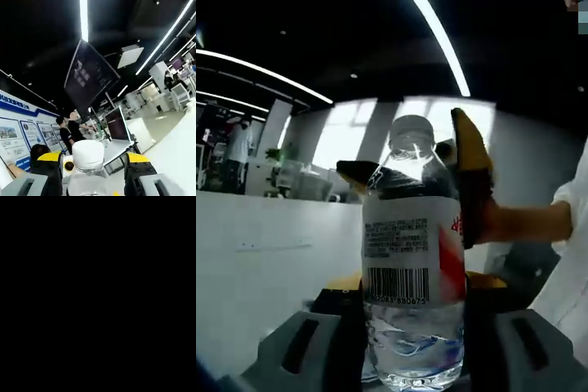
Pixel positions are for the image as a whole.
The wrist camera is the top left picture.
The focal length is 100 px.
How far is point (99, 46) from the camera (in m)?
2.312
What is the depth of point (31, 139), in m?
1.819
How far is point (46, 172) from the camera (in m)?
0.063
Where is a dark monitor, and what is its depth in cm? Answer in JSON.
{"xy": [119, 124], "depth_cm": 64.3}
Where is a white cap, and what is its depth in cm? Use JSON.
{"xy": [88, 155], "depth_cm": 8.8}
